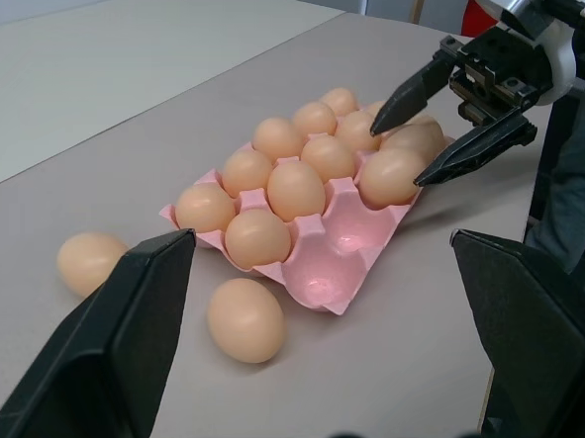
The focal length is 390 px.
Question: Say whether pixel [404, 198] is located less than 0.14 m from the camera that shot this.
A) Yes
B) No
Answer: B

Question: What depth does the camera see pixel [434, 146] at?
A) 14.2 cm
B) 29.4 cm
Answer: B

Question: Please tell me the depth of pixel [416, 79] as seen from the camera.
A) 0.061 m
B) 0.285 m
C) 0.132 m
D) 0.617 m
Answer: B

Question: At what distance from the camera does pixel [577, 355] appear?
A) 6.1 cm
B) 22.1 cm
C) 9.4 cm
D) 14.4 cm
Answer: A

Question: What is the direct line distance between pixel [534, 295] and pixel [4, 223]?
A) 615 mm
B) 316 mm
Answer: B

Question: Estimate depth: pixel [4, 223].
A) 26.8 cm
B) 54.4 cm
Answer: A

